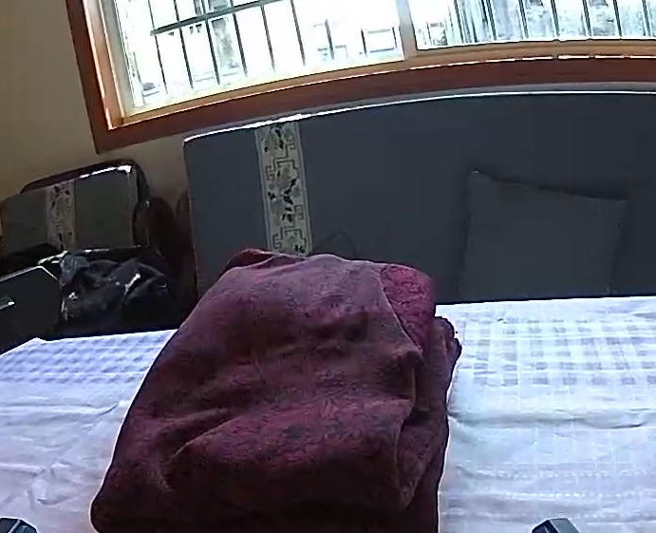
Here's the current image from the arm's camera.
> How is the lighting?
Bright daylight comes from the window behind, leaving it overexposed and the room dimmer.
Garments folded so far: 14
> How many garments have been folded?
14 garments have been folded so far.
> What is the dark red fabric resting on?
It is resting on a table covered with a white checked cloth.
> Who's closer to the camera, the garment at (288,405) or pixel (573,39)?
the garment at (288,405)
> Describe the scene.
A folded dark red fabric item sits on a table covered with a white checked cloth. Behind it is a grey sofa with a cushion and a patterned stripe, below a wood-framed window with bars. A dark chair with a dark bundle is on the left.
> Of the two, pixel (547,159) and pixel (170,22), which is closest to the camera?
pixel (547,159)
